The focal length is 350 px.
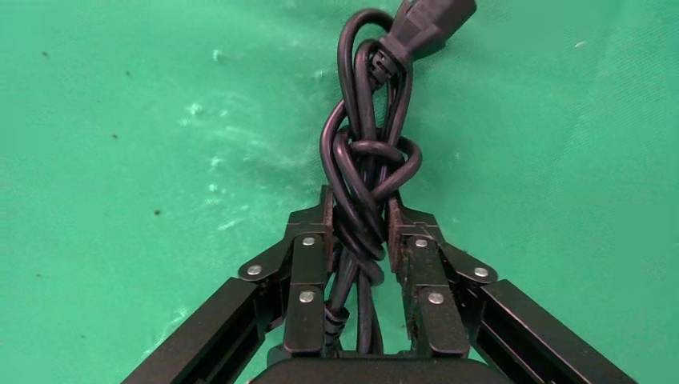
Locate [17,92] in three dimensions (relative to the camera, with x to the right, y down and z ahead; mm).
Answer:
(-164, -53, 175)

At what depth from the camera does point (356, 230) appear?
148 millimetres

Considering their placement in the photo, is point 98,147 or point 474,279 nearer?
point 474,279

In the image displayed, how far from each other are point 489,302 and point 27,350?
26.1 centimetres

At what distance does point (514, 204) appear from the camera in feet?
0.63

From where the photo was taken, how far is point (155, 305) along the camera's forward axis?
0.656 feet

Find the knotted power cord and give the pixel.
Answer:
(371,152)

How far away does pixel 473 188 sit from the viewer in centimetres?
19.0

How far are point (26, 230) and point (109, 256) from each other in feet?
0.15

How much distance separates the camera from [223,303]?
9.5 cm

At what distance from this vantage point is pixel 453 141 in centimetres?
18.4

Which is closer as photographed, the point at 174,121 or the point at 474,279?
the point at 474,279

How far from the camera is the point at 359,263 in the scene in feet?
0.50

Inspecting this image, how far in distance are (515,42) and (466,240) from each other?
0.11 m

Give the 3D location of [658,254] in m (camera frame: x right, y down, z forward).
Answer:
(0.182, 0.033, 0.197)

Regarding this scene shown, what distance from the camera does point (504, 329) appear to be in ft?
0.32

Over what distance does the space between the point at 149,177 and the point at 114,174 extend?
0.02m
